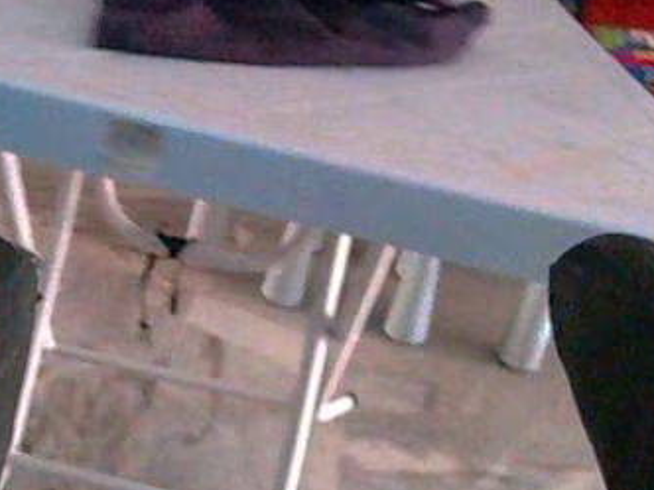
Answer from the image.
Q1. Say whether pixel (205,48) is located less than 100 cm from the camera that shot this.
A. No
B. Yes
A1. B

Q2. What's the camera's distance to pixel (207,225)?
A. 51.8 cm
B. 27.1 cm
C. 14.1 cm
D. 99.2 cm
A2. D

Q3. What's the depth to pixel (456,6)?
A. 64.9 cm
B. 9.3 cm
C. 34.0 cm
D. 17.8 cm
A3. A

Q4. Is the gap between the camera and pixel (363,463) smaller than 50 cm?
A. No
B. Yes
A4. A

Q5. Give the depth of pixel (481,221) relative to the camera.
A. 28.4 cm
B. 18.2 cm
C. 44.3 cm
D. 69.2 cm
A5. C

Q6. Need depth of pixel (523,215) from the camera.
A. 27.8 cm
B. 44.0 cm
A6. B

